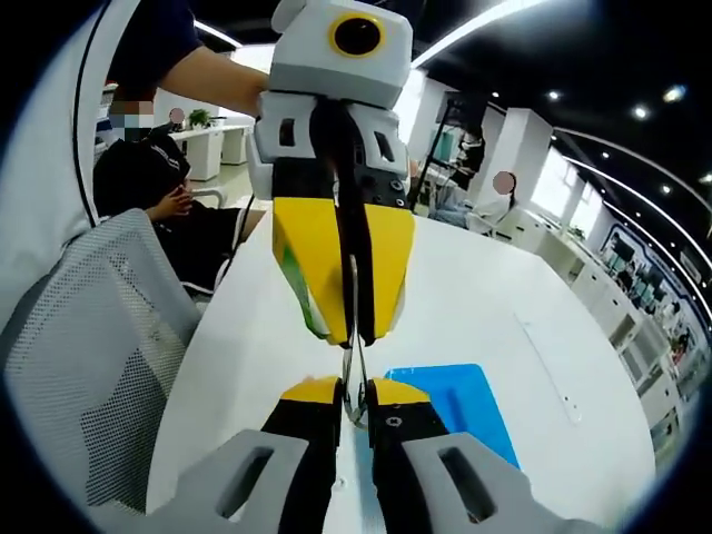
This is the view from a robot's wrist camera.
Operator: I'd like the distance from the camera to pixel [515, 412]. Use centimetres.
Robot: 23.5
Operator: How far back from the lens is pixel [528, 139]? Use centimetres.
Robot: 273.1
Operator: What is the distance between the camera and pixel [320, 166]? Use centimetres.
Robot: 8.8
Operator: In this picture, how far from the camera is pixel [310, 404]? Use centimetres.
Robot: 7.7
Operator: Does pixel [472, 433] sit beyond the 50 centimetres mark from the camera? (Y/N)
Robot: N.
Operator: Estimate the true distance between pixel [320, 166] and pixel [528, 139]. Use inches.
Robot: 177.9
